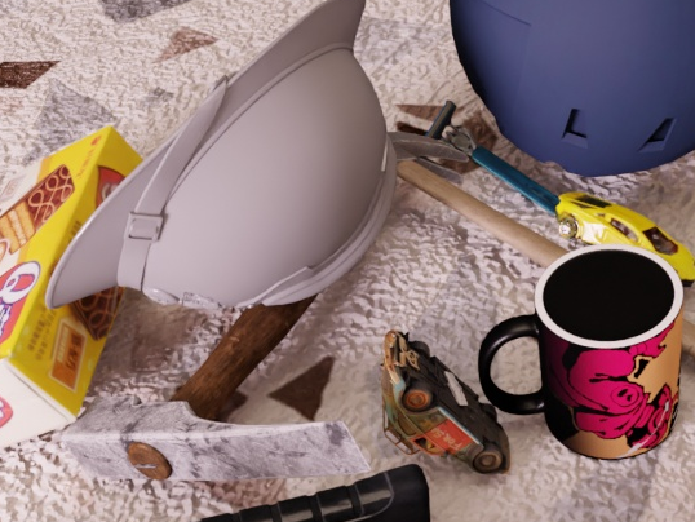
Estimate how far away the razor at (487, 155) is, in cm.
87.7
